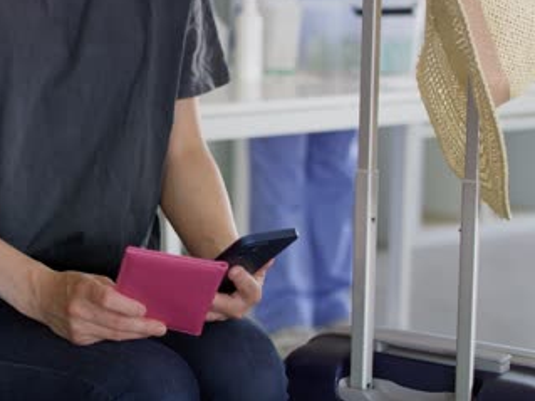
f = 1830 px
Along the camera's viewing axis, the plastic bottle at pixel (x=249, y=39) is 354 cm out.
